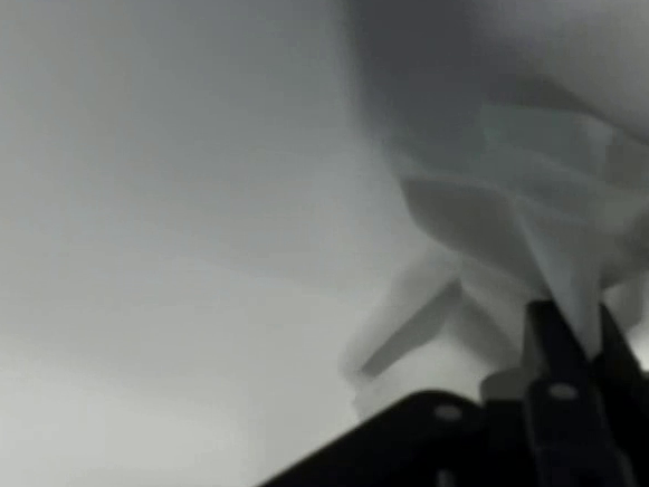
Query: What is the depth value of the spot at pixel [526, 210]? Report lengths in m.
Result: Approx. 0.160 metres.
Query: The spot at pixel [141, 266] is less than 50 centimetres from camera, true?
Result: Yes.
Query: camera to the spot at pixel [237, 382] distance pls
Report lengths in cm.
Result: Approx. 20.2 centimetres.
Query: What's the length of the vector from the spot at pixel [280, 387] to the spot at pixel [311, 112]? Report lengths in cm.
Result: Approx. 7.1 centimetres.
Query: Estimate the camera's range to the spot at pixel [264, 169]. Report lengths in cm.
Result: Approx. 17.4 centimetres.
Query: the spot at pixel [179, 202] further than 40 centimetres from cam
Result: No.
